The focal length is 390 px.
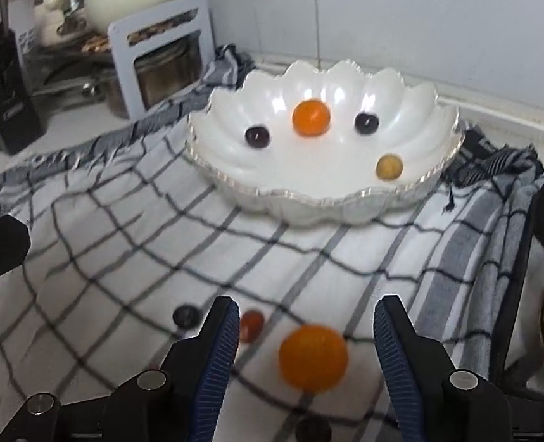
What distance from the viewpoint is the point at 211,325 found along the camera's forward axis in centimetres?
10.5

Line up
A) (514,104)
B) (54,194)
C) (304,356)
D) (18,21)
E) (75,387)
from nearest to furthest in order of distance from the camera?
(304,356) → (75,387) → (514,104) → (54,194) → (18,21)

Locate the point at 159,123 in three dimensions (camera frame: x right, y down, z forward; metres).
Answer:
(-0.159, -0.134, 0.517)

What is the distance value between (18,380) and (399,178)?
15.82 inches

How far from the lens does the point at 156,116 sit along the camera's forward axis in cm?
51.4

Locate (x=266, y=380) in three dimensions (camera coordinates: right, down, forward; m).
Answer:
(-0.005, 0.108, 0.249)

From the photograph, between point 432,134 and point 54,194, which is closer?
point 432,134

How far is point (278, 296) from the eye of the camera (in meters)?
0.300

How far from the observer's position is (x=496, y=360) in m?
0.187

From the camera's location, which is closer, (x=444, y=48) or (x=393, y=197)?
(x=393, y=197)

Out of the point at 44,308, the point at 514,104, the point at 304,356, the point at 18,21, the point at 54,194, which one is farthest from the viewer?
the point at 18,21

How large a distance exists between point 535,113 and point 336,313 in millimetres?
345

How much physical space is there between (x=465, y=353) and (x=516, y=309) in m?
0.043

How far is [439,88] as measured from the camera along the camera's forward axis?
442 mm

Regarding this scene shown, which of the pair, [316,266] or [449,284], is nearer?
[449,284]

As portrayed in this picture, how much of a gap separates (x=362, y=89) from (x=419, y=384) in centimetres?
44.9

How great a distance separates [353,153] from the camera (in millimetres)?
428

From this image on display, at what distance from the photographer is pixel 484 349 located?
19.7cm

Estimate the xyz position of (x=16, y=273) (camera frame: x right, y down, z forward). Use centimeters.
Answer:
(-26.7, 5.8, 34.2)

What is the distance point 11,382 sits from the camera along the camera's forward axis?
0.250 meters

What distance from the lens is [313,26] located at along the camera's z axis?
0.493 m

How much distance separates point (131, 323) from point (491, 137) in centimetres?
44.1

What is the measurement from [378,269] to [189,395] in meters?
0.246
